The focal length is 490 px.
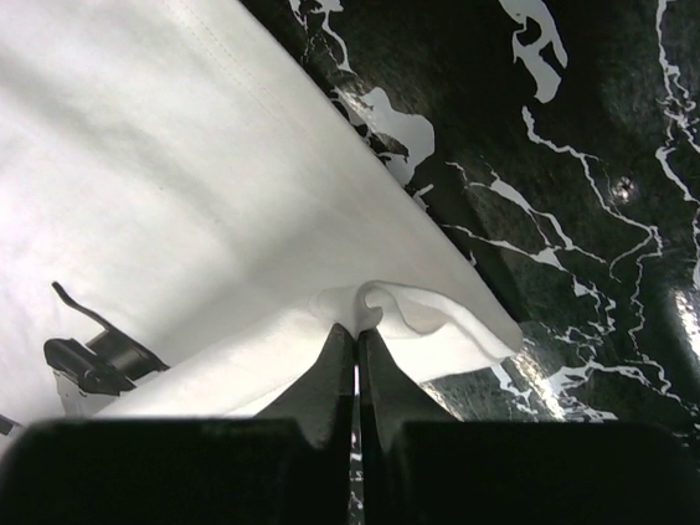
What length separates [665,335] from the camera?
0.19 m

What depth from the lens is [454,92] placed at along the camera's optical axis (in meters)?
0.15

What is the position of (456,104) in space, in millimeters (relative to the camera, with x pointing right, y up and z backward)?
(34, 51, -157)

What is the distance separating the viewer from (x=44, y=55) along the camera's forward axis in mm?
183

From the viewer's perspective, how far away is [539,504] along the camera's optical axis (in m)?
0.03

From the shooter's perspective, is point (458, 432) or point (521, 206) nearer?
point (458, 432)

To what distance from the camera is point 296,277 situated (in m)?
0.22

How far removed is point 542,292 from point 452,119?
8.1cm

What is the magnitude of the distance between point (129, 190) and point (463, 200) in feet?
0.47

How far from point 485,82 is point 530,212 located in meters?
0.05

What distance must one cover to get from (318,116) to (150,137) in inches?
2.86

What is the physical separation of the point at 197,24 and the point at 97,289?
166 millimetres

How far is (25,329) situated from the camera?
0.32m

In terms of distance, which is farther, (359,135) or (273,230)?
(273,230)

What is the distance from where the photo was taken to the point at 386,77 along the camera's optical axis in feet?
0.52

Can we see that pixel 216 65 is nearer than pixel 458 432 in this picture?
No

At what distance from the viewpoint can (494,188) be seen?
0.17 metres

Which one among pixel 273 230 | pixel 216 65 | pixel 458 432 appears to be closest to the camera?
pixel 458 432

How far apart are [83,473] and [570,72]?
0.505ft

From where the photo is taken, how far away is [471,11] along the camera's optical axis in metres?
0.14

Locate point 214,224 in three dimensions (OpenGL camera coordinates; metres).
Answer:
(-0.059, 0.017, -0.213)

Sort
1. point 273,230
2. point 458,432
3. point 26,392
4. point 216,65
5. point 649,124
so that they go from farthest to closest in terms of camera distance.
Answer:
point 26,392, point 273,230, point 216,65, point 649,124, point 458,432

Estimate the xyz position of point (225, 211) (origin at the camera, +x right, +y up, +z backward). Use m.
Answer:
(-0.053, 0.022, -0.207)
